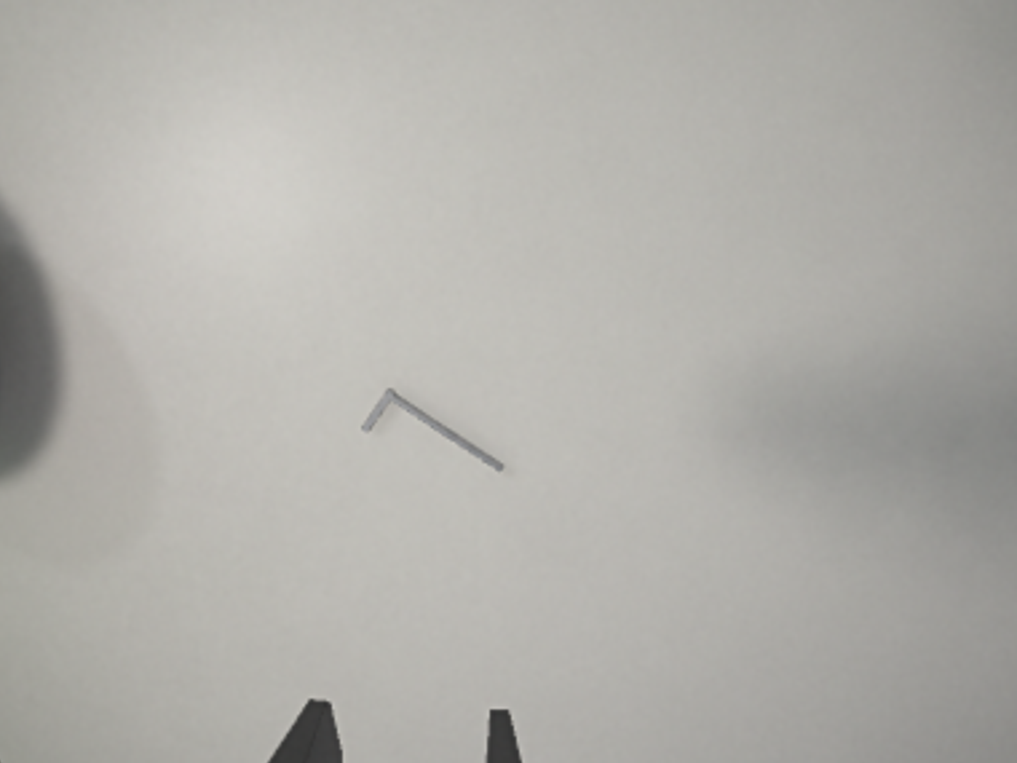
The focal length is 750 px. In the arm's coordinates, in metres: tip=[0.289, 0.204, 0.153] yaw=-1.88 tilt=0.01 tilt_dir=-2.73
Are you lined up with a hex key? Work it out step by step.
Hex key: pixel (429, 421)
Where the gripper would land: (477, 389)
Offset right in the image: about -0.016 m
Offset up in the image: about -0.010 m
Image right, in the arm's axes = (cos(yaw), sin(yaw)) = (cos(-1.88), sin(-1.88)) = (-0.304, -0.953)
Image up, in the arm's axes = (-sin(yaw), cos(yaw)) = (0.953, -0.304)
Move = offset right * image right + offset up * image up = -0.016 * (-0.304, -0.953) + (-0.010) * (0.953, -0.304) = (-0.005, 0.018) m
New position = tip + move = (0.289, 0.204) + (-0.005, 0.018) = (0.284, 0.222) m
Distance to move = sqrt((-0.005)^2 + 0.018^2) = 0.019 m
Lined up (within 0.02 m)? 0.019 < 0.02, so yes
